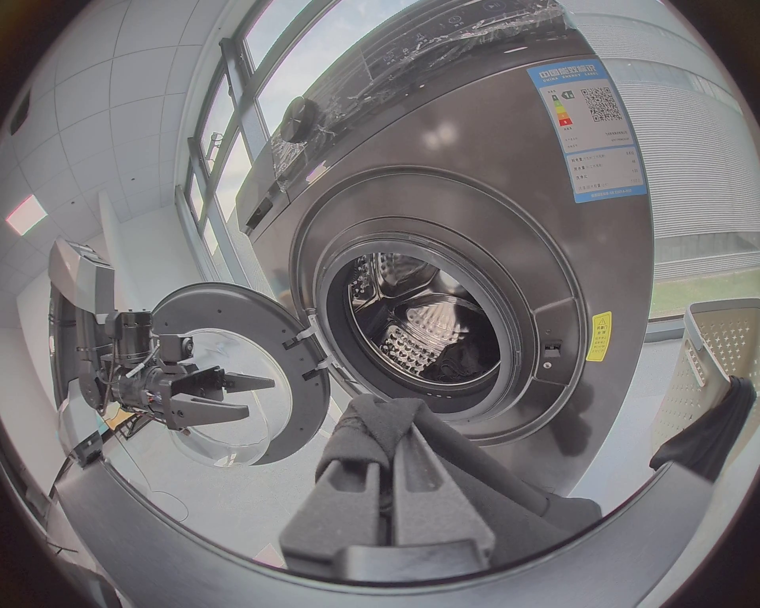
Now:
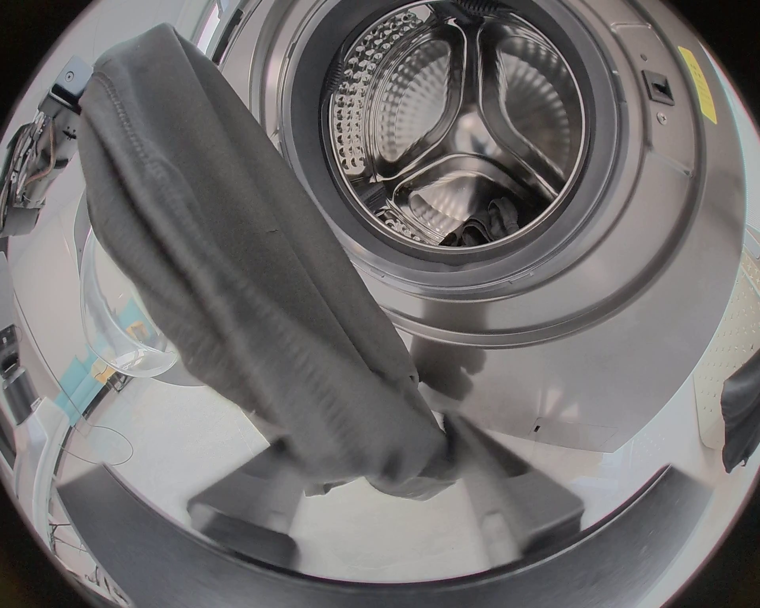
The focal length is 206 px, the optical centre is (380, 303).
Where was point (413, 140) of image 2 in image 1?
[408, 273]
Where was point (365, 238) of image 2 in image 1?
[377, 377]
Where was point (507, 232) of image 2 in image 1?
[470, 369]
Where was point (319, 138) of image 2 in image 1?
[344, 310]
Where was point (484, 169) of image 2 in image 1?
[462, 300]
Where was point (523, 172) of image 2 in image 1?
hidden
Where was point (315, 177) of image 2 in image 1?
[343, 339]
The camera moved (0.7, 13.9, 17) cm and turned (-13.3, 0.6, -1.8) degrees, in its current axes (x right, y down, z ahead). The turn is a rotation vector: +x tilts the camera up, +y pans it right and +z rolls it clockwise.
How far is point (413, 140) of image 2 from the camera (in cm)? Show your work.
Match in image 1: (408, 273)
Lens distortion: too large to triangulate
Depth ≈ 36.4 cm
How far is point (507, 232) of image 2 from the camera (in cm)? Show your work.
Match in image 1: (470, 369)
Lens distortion: too large to triangulate
Depth ≈ 23.5 cm
